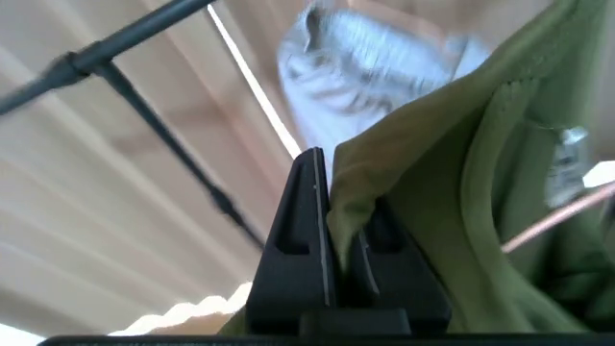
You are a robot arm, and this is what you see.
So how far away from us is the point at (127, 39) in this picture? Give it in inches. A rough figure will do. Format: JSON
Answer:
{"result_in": 13}
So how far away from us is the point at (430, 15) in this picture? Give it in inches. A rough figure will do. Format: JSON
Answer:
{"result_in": 26}
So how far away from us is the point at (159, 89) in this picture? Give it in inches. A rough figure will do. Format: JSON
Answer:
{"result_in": 31}
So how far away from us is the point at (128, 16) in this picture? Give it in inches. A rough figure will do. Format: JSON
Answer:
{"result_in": 26}
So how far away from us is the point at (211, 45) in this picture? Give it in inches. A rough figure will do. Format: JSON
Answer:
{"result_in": 28}
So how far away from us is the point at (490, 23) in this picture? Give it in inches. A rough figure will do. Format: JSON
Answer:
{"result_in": 27}
